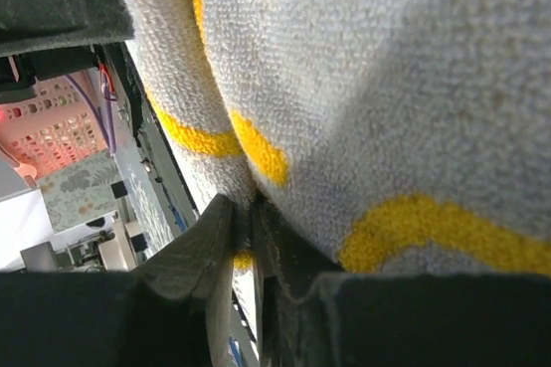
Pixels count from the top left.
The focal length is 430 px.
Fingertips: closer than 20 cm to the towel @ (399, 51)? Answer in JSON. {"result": true}
